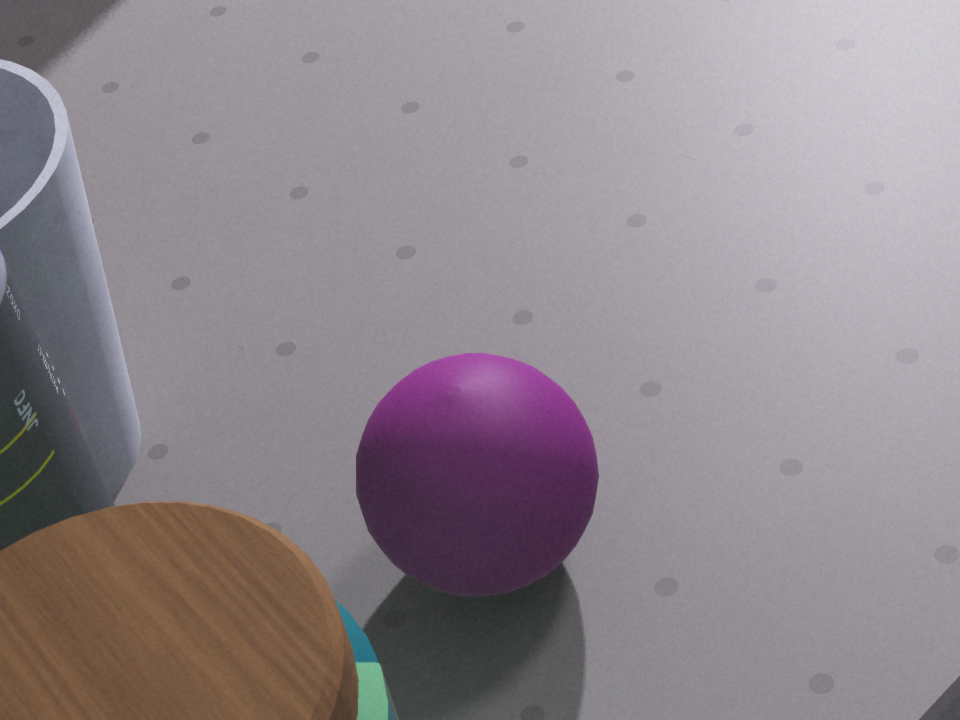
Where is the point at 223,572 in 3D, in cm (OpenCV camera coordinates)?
(-4.2, 3.5, 36.4)

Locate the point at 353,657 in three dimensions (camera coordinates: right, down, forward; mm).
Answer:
(-21, 49, 361)

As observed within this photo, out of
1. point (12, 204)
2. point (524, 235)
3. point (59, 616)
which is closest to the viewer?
point (59, 616)

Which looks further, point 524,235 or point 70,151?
point 524,235

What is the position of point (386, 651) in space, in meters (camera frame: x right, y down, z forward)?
(-0.022, 0.069, 0.521)

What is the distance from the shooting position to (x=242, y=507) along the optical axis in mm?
563

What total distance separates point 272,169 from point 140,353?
0.08 metres

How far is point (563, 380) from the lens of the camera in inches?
22.60

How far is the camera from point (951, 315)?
565 mm

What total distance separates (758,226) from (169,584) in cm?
27.9

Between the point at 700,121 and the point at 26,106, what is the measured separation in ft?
0.65

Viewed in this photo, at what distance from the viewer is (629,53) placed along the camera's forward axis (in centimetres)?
66.6

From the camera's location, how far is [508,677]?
0.51m

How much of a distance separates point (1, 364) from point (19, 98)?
125mm

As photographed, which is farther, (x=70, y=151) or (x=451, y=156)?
(x=451, y=156)

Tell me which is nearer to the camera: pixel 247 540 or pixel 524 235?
pixel 247 540

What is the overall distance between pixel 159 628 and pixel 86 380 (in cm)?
19.6

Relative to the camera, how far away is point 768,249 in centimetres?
59.5

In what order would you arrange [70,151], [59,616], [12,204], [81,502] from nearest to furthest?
[59,616]
[81,502]
[70,151]
[12,204]

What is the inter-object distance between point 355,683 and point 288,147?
0.33 m

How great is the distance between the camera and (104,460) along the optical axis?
1.852 ft

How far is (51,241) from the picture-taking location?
1.679ft

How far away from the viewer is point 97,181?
0.67 meters
